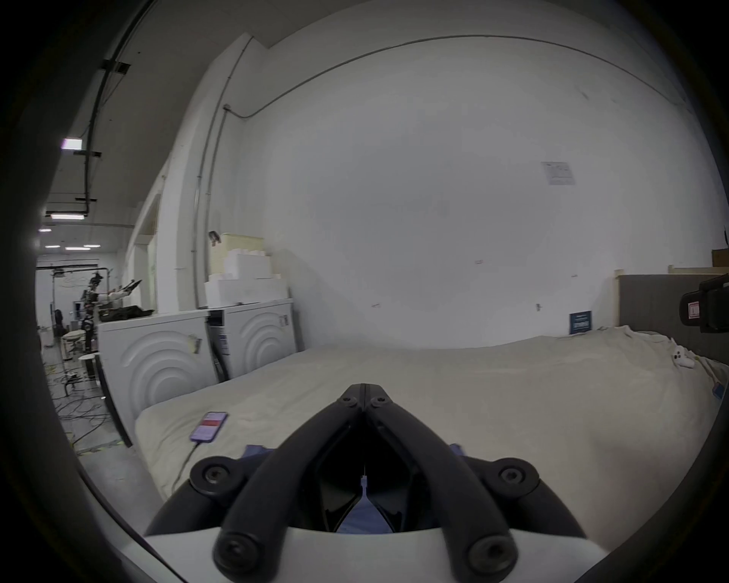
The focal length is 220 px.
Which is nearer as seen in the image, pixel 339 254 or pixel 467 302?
pixel 467 302

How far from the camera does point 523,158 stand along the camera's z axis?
913 mm

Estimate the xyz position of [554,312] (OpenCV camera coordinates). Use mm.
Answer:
(1076, 115, 911)

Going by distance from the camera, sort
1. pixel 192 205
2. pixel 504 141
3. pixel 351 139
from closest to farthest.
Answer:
pixel 504 141 → pixel 351 139 → pixel 192 205

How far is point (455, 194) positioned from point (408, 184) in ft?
0.951

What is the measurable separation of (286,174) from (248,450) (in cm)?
187.7

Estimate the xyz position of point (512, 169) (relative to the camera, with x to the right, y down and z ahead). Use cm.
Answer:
(88.0, -73.1, 95.2)

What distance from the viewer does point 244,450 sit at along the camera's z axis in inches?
14.71

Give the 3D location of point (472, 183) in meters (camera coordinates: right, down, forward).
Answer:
(0.627, -0.637, 1.058)

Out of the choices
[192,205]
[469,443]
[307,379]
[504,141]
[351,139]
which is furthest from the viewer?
[192,205]

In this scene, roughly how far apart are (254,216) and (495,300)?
2.004 metres

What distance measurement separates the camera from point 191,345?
0.753 metres

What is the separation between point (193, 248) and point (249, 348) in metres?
1.181

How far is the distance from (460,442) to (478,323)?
85.1 cm

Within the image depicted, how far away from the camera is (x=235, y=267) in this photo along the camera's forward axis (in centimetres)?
110.6

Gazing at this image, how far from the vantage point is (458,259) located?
1.129 metres

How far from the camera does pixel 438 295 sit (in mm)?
1183

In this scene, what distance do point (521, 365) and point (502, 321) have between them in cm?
41.1

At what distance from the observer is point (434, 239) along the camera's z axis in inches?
46.22

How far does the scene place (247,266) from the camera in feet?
3.882

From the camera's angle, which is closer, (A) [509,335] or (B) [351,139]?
(A) [509,335]

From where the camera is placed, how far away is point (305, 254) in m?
1.531

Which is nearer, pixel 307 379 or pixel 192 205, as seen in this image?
pixel 307 379
